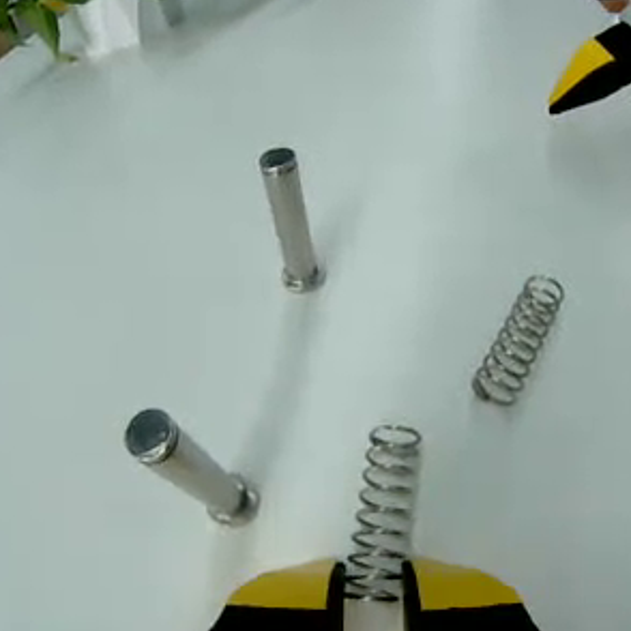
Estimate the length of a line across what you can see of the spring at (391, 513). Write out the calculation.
Actual size ≈ 1.6 cm
Edge pixels: (359, 508), (412, 517)
Apparent size = √((412 − 359)² + (517 − 508)²) = 54 px
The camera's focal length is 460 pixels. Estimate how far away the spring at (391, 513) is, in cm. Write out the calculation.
Depth = focal length × actual size ÷ apparent size = 460 × 1.6 ÷ 54 = 13.6 cm
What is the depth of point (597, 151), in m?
0.223
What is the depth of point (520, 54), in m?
0.299
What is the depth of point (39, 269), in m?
0.197
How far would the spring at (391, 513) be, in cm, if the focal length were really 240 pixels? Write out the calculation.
Depth = focal length × actual size ÷ apparent size = 240 × 1.6 ÷ 54 = 7.1 cm
